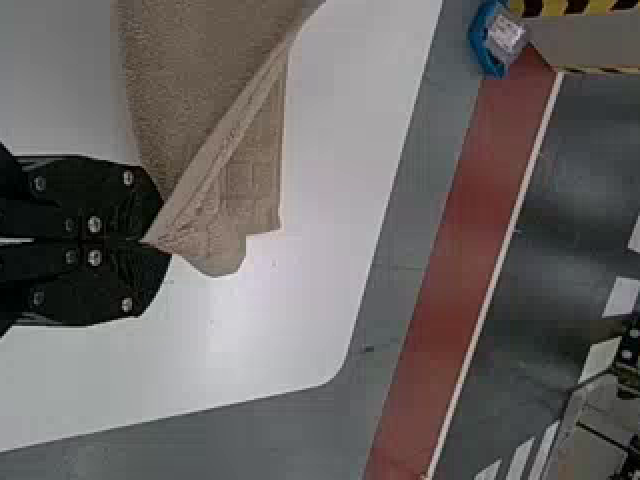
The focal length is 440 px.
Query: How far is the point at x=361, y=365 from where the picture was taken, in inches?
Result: 81.8
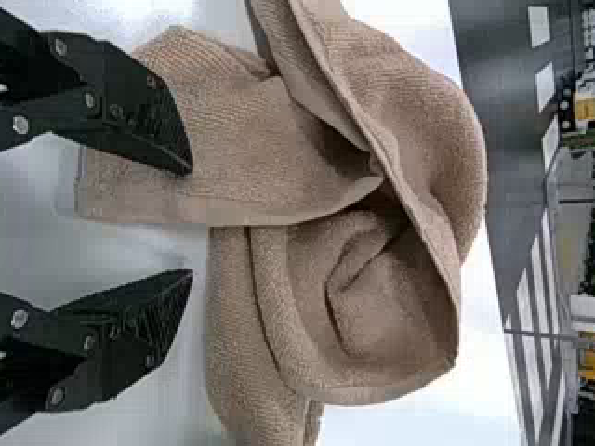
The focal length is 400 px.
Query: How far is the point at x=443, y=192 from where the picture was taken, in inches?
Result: 10.2
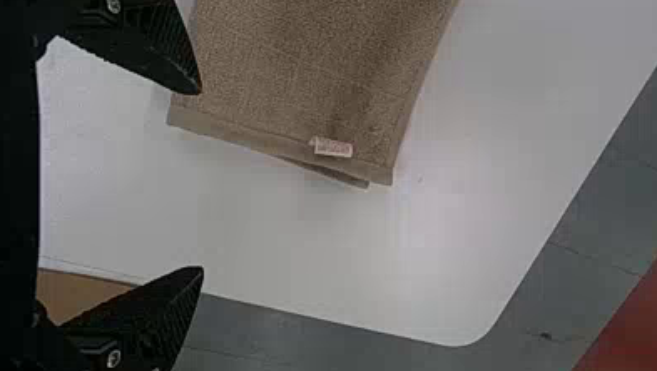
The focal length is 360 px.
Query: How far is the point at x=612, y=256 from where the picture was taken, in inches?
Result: 59.2
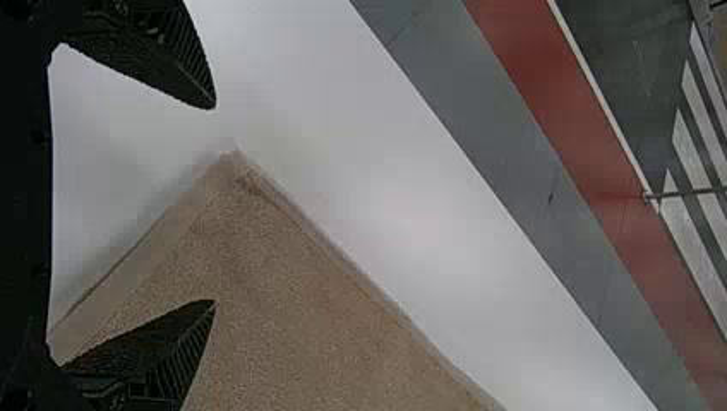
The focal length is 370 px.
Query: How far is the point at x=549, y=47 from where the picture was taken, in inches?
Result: 91.9
